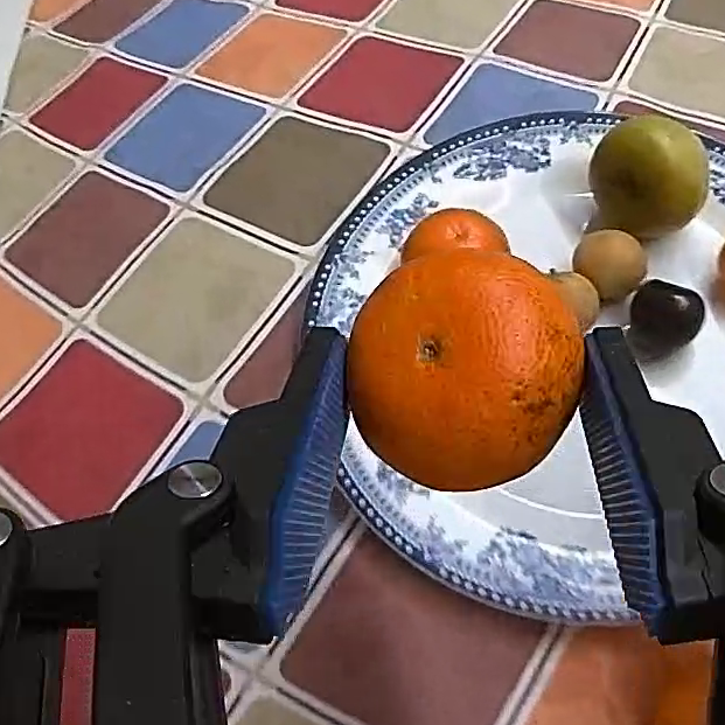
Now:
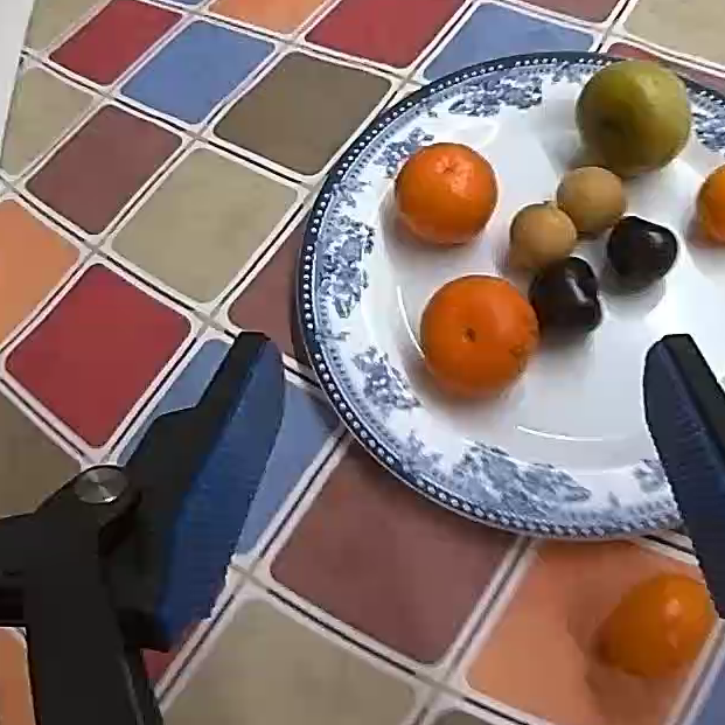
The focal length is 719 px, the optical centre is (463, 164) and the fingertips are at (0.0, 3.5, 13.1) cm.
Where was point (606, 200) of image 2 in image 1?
[626, 263]
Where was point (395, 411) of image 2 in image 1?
[411, 496]
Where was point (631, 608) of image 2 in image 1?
[678, 692]
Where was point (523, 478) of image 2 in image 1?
[555, 562]
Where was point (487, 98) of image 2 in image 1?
[493, 161]
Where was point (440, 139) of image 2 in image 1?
[446, 205]
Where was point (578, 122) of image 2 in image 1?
[591, 183]
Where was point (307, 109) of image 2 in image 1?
[302, 176]
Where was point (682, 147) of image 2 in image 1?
[700, 206]
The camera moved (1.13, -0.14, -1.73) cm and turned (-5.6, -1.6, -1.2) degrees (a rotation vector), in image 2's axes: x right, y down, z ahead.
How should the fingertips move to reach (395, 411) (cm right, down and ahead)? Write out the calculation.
In image 1: (411, 496)
Lens distortion: noticeable, but triangulation still works here
With the camera's turn undone = (411, 496) rotated by (5.6, 1.6, 1.2) degrees = (427, 413)
Parallax in x = 427 - 395 = 32 px
Pixels from centre = 427 - 463 = -36 px
Depth = (focal length * move right - pixels from centre * move ahead) / parallax = (719 * 1.13 - (-36) * (-1.73)) / 32 = (812.47 - 62.28) / 32 = 750.19 / 32 = 23.4 cm
Right of the camera: about -2.3 cm
Down from the camera: about 8.4 cm
Offset = (right, down, depth) - fingertips = (-2.3, 8.4, 23.4) - (0.0, 3.5, 13.1) = (-2.3, 4.9, 10.3) cm
Would the fingertips close on that exact spot? no
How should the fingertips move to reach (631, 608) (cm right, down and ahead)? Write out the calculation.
In image 1: (678, 692)
Lens distortion: too large to triangulate
Depth: about 18.0 cm
Right of the camera: about 5.0 cm
Down from the camera: about 13.2 cm
Offset = (right, down, depth) - fingertips = (5.0, 13.2, 18.0) - (0.0, 3.5, 13.1) = (5.0, 9.7, 4.9) cm
Would the fingertips close on that exact spot? no
